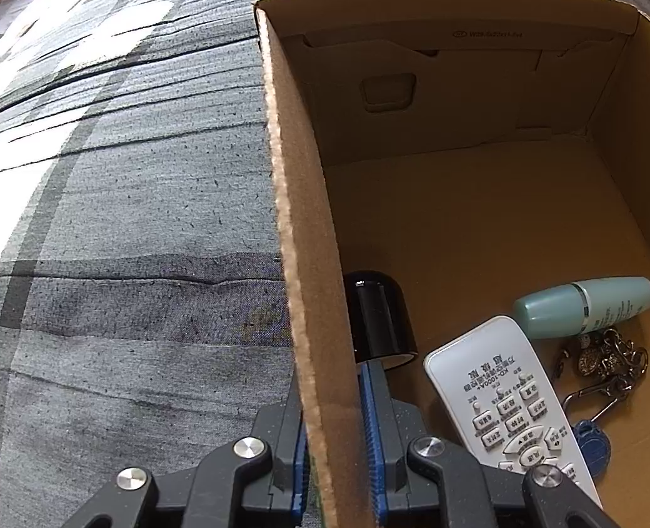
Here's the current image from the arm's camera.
Given the spot at pixel (607, 503) and the spot at pixel (531, 95), return the one closer to the camera. spot at pixel (607, 503)
How far back is the spot at pixel (49, 26) relative to the spot at pixel (615, 208), as seen by the camera (inches)? 10.4
Camera distance of the spot at pixel (532, 461) (inches)? 5.1
